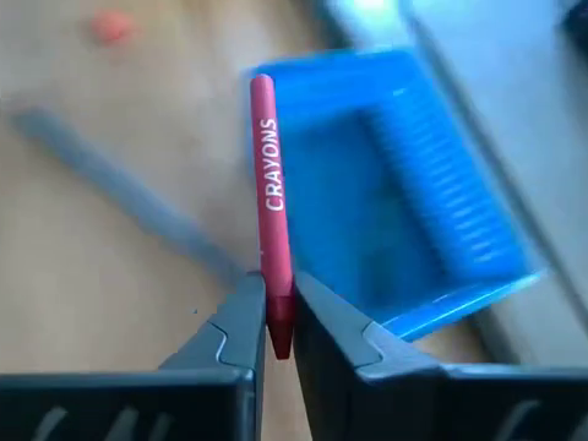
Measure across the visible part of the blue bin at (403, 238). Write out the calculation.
True span ≈ 15.0 cm
Opposite edges: (309, 58), (443, 325)
Apparent span = √((443 - 309)² + (325 - 58)²) = 299 px
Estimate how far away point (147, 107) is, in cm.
23.9
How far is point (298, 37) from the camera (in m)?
0.29
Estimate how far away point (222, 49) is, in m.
0.27
